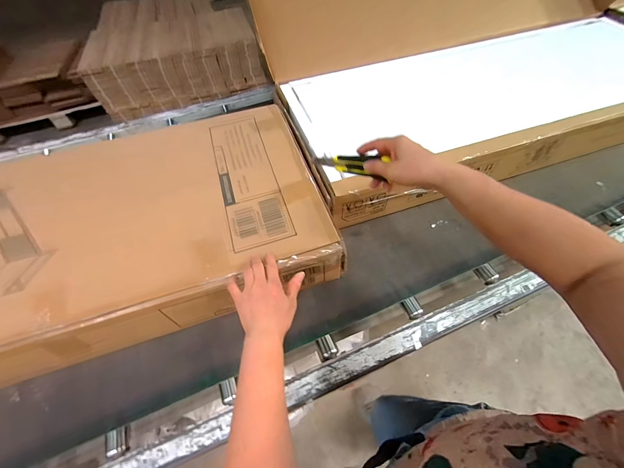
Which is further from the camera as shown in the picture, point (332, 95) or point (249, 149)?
point (332, 95)

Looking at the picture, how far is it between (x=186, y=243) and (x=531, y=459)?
1.801 feet

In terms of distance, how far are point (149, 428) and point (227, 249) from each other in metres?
0.424

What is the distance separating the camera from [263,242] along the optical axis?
515mm

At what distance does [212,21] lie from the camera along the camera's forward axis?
6.882ft

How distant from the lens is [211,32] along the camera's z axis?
2008mm

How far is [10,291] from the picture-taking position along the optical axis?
1.584 feet

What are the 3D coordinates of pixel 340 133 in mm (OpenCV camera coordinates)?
(74, -260, 708)

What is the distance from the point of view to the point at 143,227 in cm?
57.0

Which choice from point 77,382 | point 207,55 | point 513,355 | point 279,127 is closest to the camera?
point 77,382

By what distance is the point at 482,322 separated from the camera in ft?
4.485

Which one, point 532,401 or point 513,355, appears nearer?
point 532,401

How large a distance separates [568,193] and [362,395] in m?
1.045

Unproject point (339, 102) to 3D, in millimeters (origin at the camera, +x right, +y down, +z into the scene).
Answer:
(78, -377, 786)

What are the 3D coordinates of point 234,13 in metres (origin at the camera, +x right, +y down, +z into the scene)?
(-0.612, -1.733, 2.157)

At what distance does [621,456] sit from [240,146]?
719 mm

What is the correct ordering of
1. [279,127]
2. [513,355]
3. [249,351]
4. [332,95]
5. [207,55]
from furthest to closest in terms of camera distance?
1. [207,55]
2. [513,355]
3. [332,95]
4. [279,127]
5. [249,351]

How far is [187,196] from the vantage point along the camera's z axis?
23.97 inches

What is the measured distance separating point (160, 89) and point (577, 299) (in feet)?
7.797

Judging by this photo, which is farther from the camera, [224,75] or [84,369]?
[224,75]

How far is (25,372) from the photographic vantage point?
0.488 metres

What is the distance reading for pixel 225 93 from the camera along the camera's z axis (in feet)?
6.686

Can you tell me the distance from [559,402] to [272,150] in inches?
59.27
